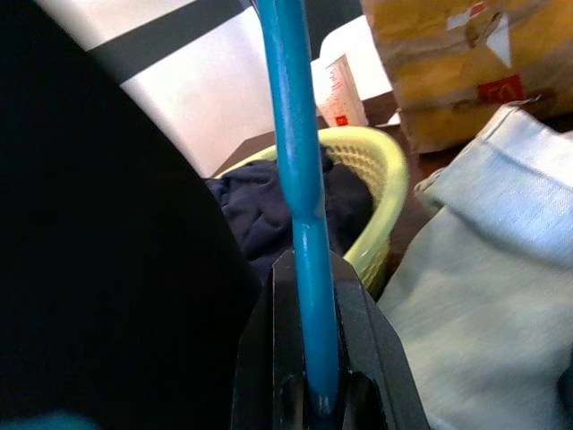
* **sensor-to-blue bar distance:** 6 cm
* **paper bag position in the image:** (448, 64)
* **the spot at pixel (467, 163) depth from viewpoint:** 24 cm
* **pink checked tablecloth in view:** NO
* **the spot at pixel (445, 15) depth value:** 28 cm
